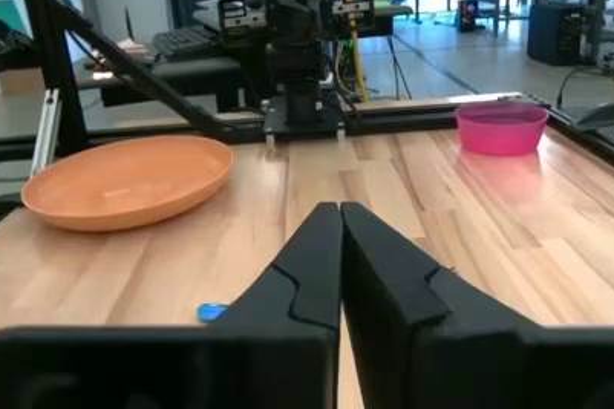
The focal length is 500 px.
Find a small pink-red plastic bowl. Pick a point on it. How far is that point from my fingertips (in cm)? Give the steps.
Where the fingertips would meet: pixel (346, 223), depth ≈ 10.9 cm
Small pink-red plastic bowl: pixel (501, 124), depth ≈ 65.1 cm
Ahead = object depth - fingertip depth = 65.1 - 10.9 = 54.2 cm
Right of the fingertips ≈ 25.6 cm
Down from the fingertips ≈ -3.6 cm
Straight-line distance = √(ahead² + right² + down²) = √(54.2² + 25.6² + (-3.6)²) = 60.0 cm
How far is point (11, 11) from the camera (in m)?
4.856
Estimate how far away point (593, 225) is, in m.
0.464
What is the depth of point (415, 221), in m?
0.499
